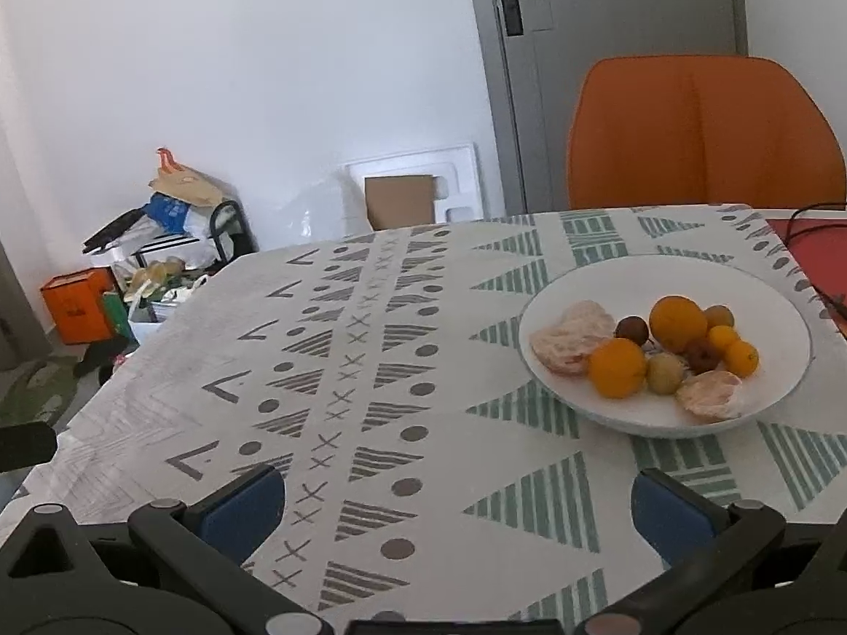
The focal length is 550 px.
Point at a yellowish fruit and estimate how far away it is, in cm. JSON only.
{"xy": [676, 317], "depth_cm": 35.9}
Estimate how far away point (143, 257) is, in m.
2.006
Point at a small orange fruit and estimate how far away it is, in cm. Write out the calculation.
Position in the image: (619, 360)
Endpoints: (617, 338), (617, 398)
Span in the image = 398 - 338 = 60 px
Actual span ~ 3.9 cm
Distance = focal length * actual span / span in the image = 550 * 3.9 / 60 = 35.8 cm
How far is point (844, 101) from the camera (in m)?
0.947
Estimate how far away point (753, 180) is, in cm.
77.0
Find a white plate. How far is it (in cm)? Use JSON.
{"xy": [627, 285], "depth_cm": 42.5}
